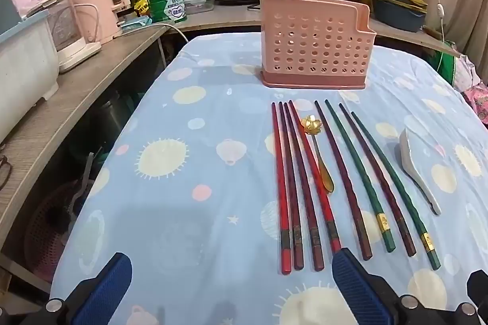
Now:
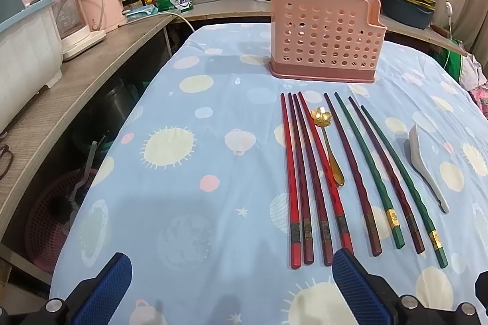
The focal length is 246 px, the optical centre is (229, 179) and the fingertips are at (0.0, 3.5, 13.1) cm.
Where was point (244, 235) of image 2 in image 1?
[236, 242]
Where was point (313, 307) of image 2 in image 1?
[308, 310]
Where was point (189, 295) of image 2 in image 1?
[183, 300]
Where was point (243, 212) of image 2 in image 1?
[235, 219]
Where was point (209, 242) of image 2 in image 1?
[202, 249]
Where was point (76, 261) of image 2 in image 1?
[74, 268]
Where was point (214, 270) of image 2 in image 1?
[207, 276]
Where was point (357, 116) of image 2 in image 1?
[348, 123]
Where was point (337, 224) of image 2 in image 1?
[327, 230]
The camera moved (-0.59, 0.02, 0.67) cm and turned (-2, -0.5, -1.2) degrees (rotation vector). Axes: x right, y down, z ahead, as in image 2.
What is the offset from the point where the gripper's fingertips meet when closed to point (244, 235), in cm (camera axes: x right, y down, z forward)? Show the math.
Same point in image 1: (236, 242)
Lens distortion: small
Corrected for the turn = (236, 242) rotated by (2, 0.5, 1.2) degrees = (237, 233)
Shift in x = 237 - 244 = -7 px, too small to triangulate
Depth by eye ~ 20.4 cm
Right of the camera = (x - centre x) * depth / focal length = (244 - 229) * 20.4 / 246 = 1.2 cm
Down from the camera = (y - centre y) * depth / focal length = (235 - 179) * 20.4 / 246 = 4.6 cm
Offset = (right, down, depth) - fingertips = (1.2, 4.6, 20.4) - (0.0, 3.5, 13.1) = (1.2, 1.1, 7.3) cm
Between the fingers? no
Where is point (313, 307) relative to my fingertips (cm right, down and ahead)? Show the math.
Same point in image 1: (308, 310)
Lens distortion: too large to triangulate
Depth by eye ~ 16.0 cm
Right of the camera ~ 6.4 cm
Down from the camera ~ 9.6 cm
Offset = (right, down, depth) - fingertips = (6.4, 9.6, 16.0) - (0.0, 3.5, 13.1) = (6.4, 6.1, 2.9) cm
Between the fingers? no
